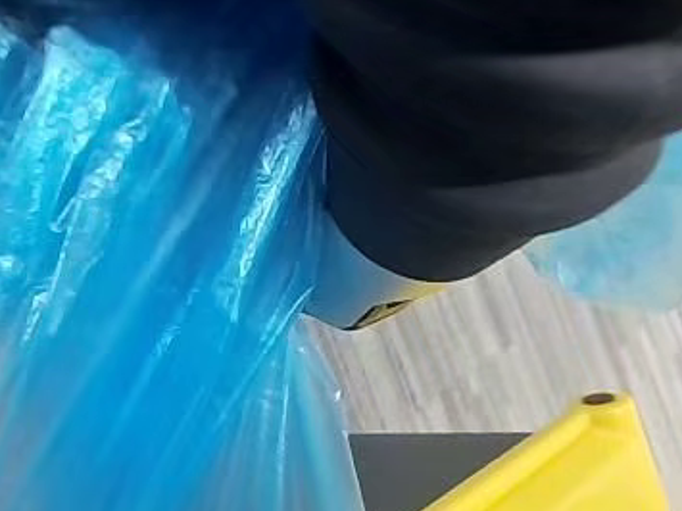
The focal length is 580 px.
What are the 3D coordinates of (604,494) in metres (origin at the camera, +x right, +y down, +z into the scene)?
(0.172, 0.157, 0.415)

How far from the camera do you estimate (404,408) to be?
0.928m

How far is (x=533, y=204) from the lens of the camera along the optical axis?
6.9cm

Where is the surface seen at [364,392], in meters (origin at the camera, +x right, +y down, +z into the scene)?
(0.032, 0.201, 0.883)

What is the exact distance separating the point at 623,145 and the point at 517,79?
1.4cm

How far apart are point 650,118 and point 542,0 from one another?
1.6 cm

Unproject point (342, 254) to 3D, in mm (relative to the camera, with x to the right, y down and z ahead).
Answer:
(0, 0, 86)

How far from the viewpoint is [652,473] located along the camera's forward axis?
17.85 inches

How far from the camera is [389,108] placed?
0.062m

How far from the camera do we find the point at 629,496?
1.408ft

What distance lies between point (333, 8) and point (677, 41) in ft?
0.098

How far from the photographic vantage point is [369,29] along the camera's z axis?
2.15 inches

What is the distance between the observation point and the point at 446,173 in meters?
0.067

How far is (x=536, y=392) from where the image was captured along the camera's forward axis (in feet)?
3.747

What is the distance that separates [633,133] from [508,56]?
0.58 inches

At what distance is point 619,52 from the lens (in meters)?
0.051
